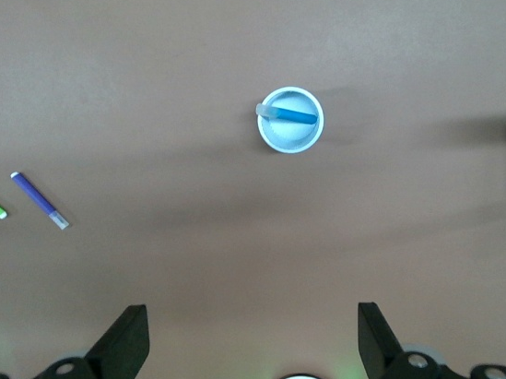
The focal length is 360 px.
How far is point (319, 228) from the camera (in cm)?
62.7
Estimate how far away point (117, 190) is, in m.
0.641
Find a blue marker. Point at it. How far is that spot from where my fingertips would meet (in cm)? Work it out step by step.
Where the fingertips would meet: at (253, 309), depth ≈ 16.4 cm
Blue marker: at (17, 177), depth ≈ 64.1 cm
Forward = object depth - fingertip depth = 64.1 - 16.4 = 47.7 cm
Right of the fingertips ≈ -45.9 cm
Down from the fingertips ≈ -6.3 cm
Distance = √(forward² + right² + down²) = √(47.7² + (-45.9)² + (-6.3)²) = 66.5 cm
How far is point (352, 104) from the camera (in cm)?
56.8
